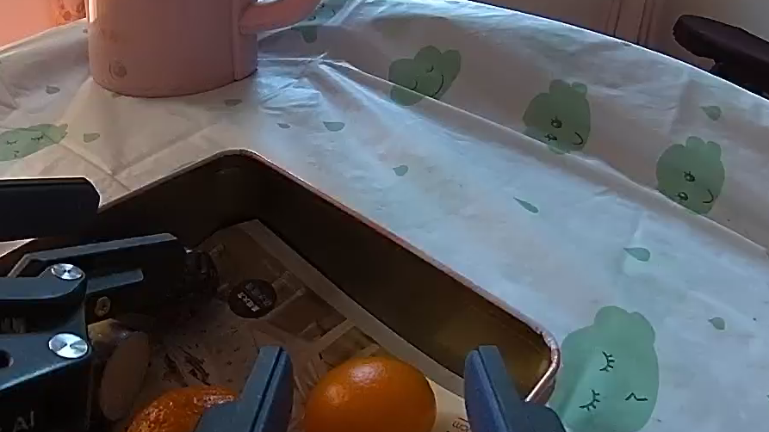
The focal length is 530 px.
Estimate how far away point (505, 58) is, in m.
0.335
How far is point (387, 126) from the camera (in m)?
0.311
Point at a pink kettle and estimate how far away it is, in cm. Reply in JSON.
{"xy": [175, 17], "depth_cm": 32.2}
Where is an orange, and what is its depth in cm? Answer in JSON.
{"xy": [370, 413], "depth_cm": 11.6}
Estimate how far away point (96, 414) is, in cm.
14.6
